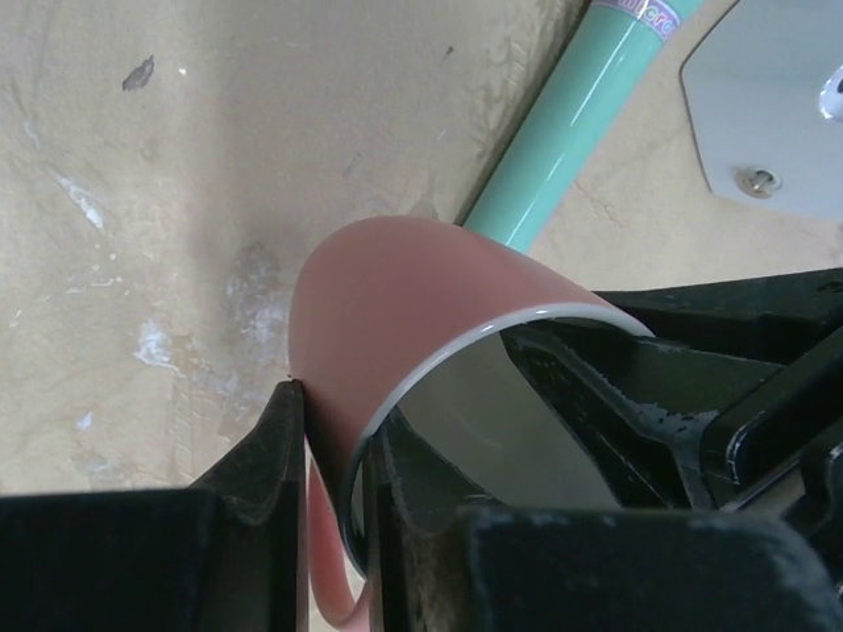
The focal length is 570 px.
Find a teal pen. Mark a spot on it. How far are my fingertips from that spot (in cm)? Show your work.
Where the fingertips would meet: at (339, 425), depth ≈ 14.8 cm
Teal pen: at (625, 32), depth ≈ 22.9 cm
Ahead = object depth - fingertip depth = 22.9 - 14.8 = 8.1 cm
Right of the fingertips ≈ 11.4 cm
Down from the fingertips ≈ -14.4 cm
Total distance = √(ahead² + right² + down²) = √(8.1² + 11.4² + (-14.4)²) = 20.1 cm
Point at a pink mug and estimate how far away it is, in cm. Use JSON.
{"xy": [411, 289], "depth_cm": 11.9}
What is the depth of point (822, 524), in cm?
7.1
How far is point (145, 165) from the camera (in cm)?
21.4
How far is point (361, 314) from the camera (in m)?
0.123
